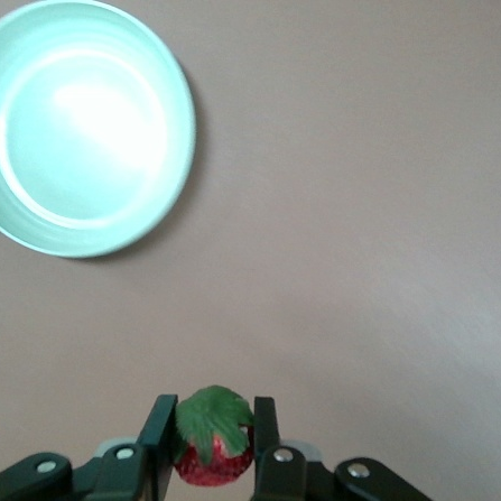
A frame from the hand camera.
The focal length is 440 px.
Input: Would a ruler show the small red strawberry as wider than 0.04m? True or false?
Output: False.
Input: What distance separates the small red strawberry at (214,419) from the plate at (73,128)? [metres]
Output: ~0.309m.
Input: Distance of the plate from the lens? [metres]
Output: ~0.360m.
